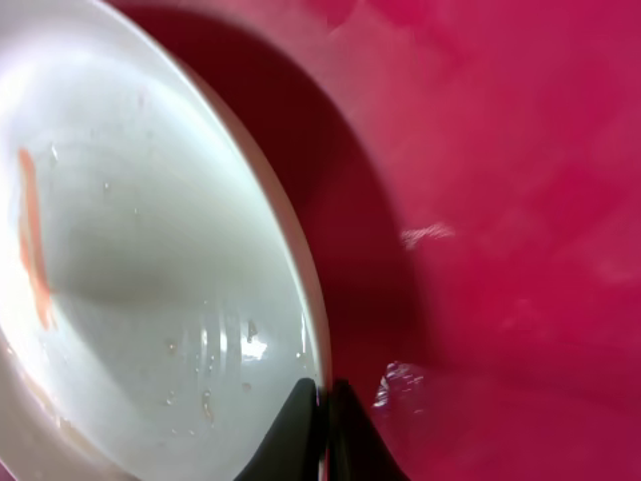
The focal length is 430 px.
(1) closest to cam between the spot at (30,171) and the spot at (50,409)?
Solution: spot at (30,171)
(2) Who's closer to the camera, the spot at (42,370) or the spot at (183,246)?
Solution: spot at (183,246)
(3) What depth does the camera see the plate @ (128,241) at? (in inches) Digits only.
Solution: 5.0
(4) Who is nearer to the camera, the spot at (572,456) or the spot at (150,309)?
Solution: spot at (572,456)
